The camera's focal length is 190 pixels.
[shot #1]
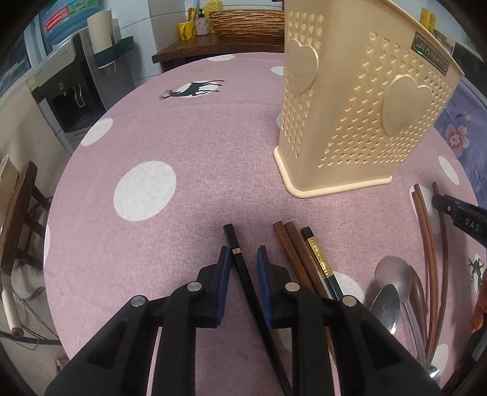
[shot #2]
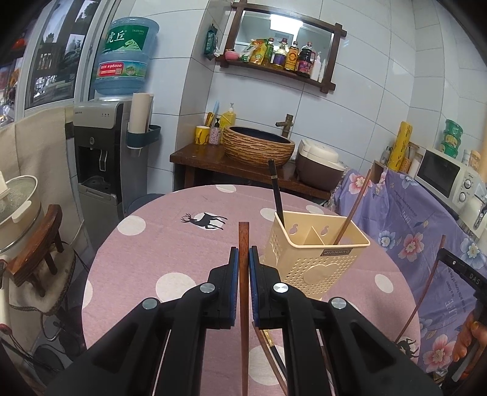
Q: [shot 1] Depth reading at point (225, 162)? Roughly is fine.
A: 174 mm
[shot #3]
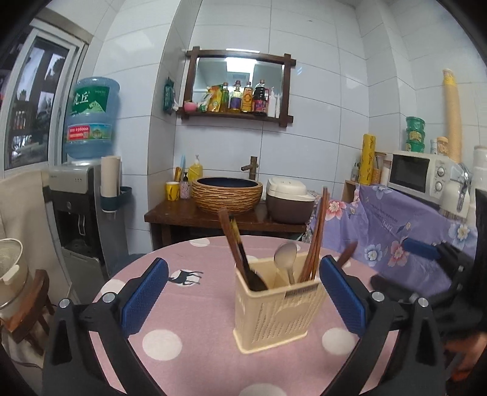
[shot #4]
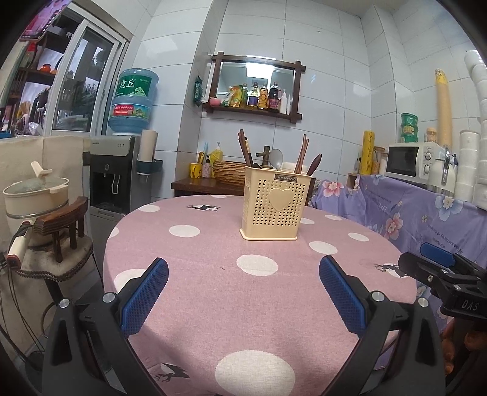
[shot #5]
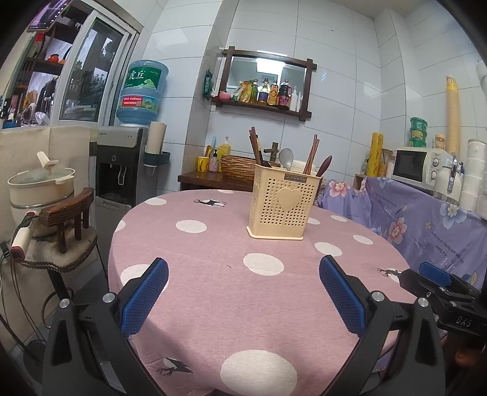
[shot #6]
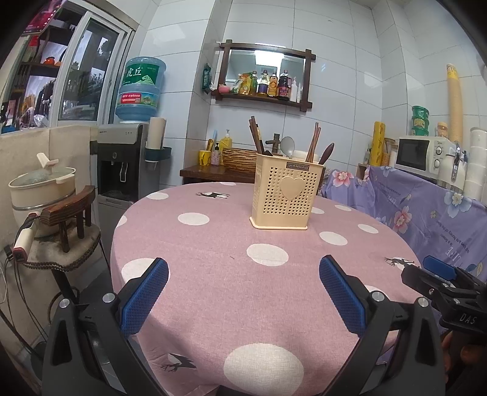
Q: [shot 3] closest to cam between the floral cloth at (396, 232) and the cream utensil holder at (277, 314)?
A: the cream utensil holder
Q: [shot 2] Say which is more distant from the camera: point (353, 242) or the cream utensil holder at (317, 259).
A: point (353, 242)
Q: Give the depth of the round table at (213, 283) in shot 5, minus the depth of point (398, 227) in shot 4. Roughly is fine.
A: -472 mm
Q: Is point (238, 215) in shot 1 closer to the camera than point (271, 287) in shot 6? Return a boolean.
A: true
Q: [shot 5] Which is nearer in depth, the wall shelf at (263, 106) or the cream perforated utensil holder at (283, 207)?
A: the cream perforated utensil holder
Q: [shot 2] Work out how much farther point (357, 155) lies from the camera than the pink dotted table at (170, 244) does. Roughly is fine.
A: 802 mm
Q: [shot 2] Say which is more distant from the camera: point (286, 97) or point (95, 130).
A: point (286, 97)
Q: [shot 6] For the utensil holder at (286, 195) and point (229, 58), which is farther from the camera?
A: point (229, 58)
